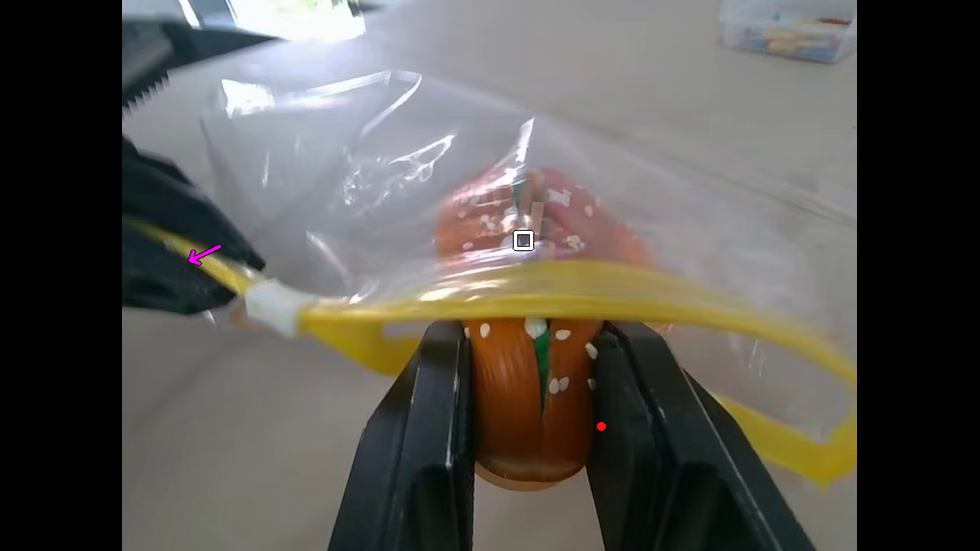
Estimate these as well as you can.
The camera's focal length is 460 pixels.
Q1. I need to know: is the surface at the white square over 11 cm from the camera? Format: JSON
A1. {"value": false}

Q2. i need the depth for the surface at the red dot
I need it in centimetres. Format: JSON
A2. {"value_cm": 6.9}

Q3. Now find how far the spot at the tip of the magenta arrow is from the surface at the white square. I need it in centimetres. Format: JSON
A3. {"value_cm": 7.8}

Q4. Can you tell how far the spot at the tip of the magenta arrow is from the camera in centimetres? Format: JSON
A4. {"value_cm": 10.5}

